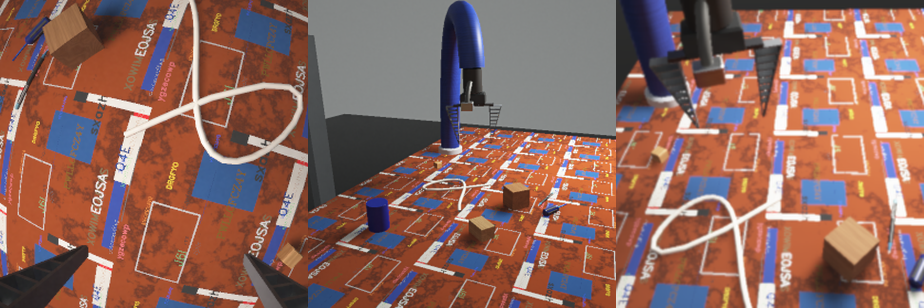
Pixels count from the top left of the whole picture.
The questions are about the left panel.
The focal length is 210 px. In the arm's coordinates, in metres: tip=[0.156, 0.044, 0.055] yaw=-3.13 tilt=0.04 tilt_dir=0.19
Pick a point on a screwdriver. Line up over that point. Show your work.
Screwdriver: pixel (34, 33)
Where the gripper would land: (176, 212)
Offset right in the image: about -0.204 m
Offset up in the image: about 0.222 m
Image right, in the arm's axes = (cos(yaw), sin(yaw)) = (cos(-3.13), sin(-3.13)) = (-1.000, -0.012)
Image up, in the arm's axes = (-sin(yaw), cos(yaw)) = (0.012, -1.000)
Move = offset right * image right + offset up * image up = -0.204 * (-1.000, -0.012) + 0.222 * (0.012, -1.000) = (0.207, -0.220) m
Target = tip + move = (0.156, 0.044) + (0.207, -0.220) = (0.363, -0.176) m
Length of the move = sqrt(0.207^2 + (-0.220)^2) = 0.302 m
Lined up to begin with (within 0.02 m)? 0.302 >= 0.02, so no
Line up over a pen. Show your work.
Pen: pixel (30, 80)
Where the gripper would land: (176, 212)
Offset right in the image: about -0.200 m
Offset up in the image: about 0.153 m
Image right, in the arm's axes = (cos(yaw), sin(yaw)) = (cos(-3.13), sin(-3.13)) = (-1.000, -0.012)
Image up, in the arm's axes = (-sin(yaw), cos(yaw)) = (0.012, -1.000)
Move = offset right * image right + offset up * image up = -0.200 * (-1.000, -0.012) + 0.153 * (0.012, -1.000) = (0.202, -0.151) m
Target = tip + move = (0.156, 0.044) + (0.202, -0.151) = (0.358, -0.107) m
Length of the move = sqrt(0.202^2 + (-0.151)^2) = 0.252 m
Lined up to begin with (within 0.02 m)? 0.252 >= 0.02, so no
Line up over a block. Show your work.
Block: pixel (289, 255)
Where the gripper would land: (176, 212)
Offset right in the image: about 0.122 m
Offset up in the image: about -0.045 m
Image right, in the arm's axes = (cos(yaw), sin(yaw)) = (cos(-3.13), sin(-3.13)) = (-1.000, -0.012)
Image up, in the arm's axes = (-sin(yaw), cos(yaw)) = (0.012, -1.000)
Move = offset right * image right + offset up * image up = 0.122 * (-1.000, -0.012) + (-0.045) * (0.012, -1.000) = (-0.123, 0.044) m
Target = tip + move = (0.156, 0.044) + (-0.123, 0.044) = (0.033, 0.088) m
Length of the move = sqrt((-0.123)^2 + 0.044^2) = 0.131 m
Lined up to begin with (within 0.02 m)? 0.131 >= 0.02, so no
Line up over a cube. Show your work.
Cube: pixel (72, 37)
Where the gripper would land: (176, 212)
Offset right in the image: about -0.107 m
Offset up in the image: about 0.174 m
Image right, in the arm's axes = (cos(yaw), sin(yaw)) = (cos(-3.13), sin(-3.13)) = (-1.000, -0.012)
Image up, in the arm's axes = (-sin(yaw), cos(yaw)) = (0.012, -1.000)
Move = offset right * image right + offset up * image up = -0.107 * (-1.000, -0.012) + 0.174 * (0.012, -1.000) = (0.109, -0.173) m
Target = tip + move = (0.156, 0.044) + (0.109, -0.173) = (0.265, -0.129) m
Length of the move = sqrt(0.109^2 + (-0.173)^2) = 0.204 m
Lined up to begin with (within 0.02 m)? 0.204 >= 0.02, so no
